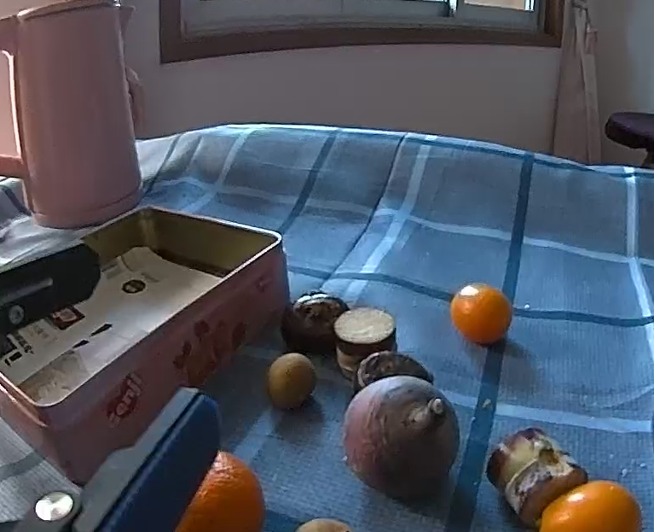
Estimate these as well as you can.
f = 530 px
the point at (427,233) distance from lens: 0.44 meters
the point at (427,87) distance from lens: 1.77 meters
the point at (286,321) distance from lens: 0.31 meters
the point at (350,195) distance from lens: 0.50 meters
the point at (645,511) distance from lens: 0.18 meters
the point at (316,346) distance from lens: 0.30 meters
